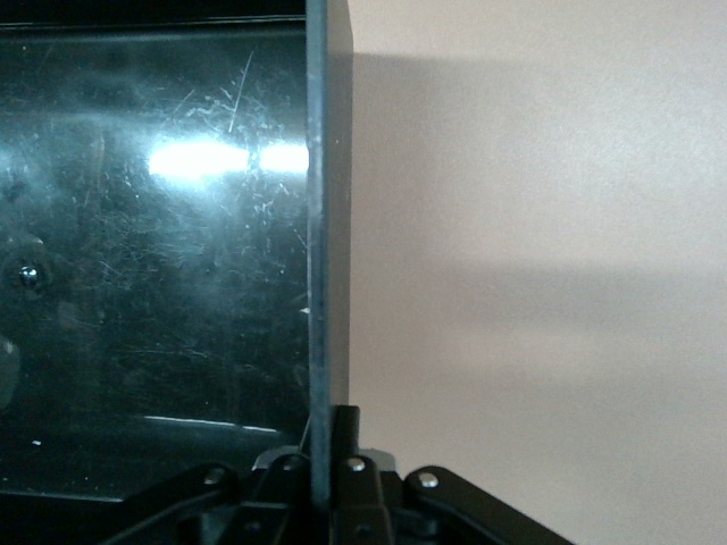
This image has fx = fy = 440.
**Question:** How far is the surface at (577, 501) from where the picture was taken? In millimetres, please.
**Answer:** 247 millimetres

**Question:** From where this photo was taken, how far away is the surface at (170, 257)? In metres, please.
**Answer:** 0.203 metres

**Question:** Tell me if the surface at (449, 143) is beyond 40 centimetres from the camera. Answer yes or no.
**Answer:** No

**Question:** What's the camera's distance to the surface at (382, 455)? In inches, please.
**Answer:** 8.3 inches

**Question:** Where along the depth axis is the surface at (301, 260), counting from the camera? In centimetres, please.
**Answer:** 19.7 centimetres

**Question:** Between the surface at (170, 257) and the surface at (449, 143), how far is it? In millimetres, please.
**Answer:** 143 millimetres

